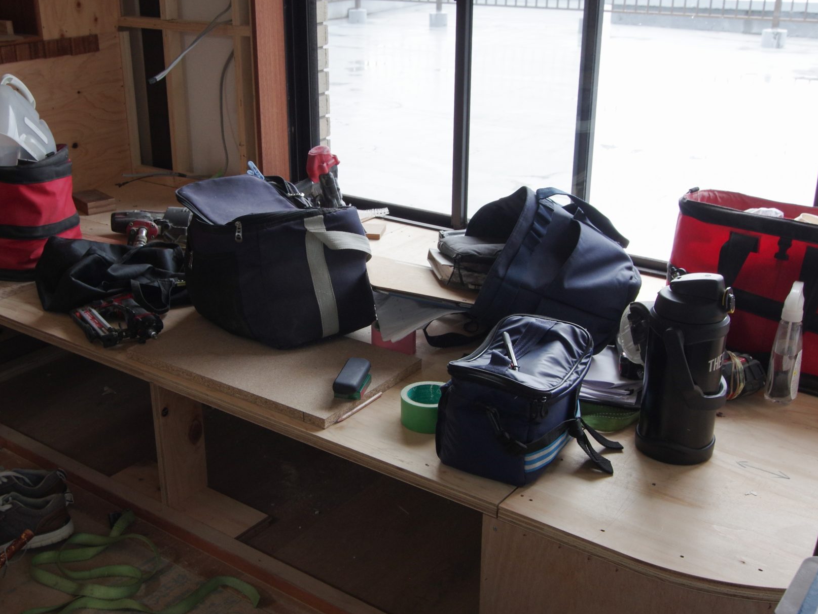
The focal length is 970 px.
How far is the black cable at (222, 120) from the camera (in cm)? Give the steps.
Edge pixels: (230, 51), (224, 175)
Physical size ≈ 37.9 cm
Apparent size = √((230 − 224)² + (175 − 51)²) = 124 px
Depth = focal length × physical size / apparent size = 970 × 37.9 / 124 = 296.5 cm
